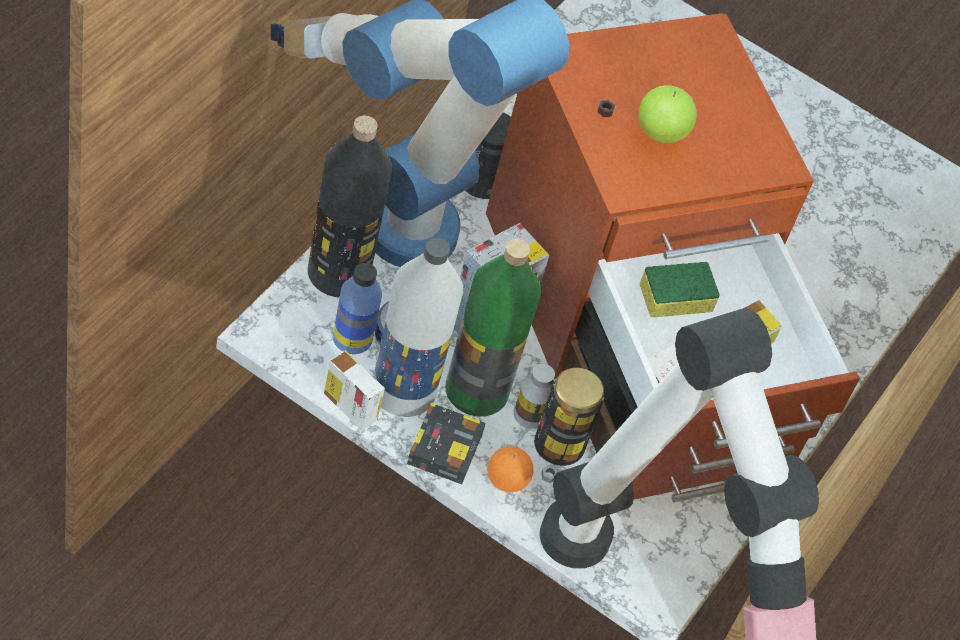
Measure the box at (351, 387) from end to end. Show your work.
Actual span ≈ 9.2 cm
Edge pixels: (329, 365), (378, 415)
Apparent span = √((378 − 329)² + (415 − 365)²) = 70 px
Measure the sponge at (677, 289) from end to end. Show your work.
Actual span ≈ 9.7 cm
Edge pixels: (642, 292), (716, 286)
Apparent span = √((716 − 642)² + (292 − 286)²) = 74 px
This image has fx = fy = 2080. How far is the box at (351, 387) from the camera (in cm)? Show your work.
Depth = focal length × actual span / apparent span = 2080 × 9.2 / 70 = 273.4 cm
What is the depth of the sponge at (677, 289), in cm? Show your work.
Depth = focal length × actual span / apparent span = 2080 × 9.7 / 74 = 272.6 cm
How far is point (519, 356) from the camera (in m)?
2.712
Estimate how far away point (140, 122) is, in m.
2.786
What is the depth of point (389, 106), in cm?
359.9
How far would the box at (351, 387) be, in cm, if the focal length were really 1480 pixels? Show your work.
Depth = focal length × actual span / apparent span = 1480 × 9.2 / 70 = 194.5 cm
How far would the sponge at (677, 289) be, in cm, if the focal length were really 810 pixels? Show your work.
Depth = focal length × actual span / apparent span = 810 × 9.7 / 74 = 106.2 cm
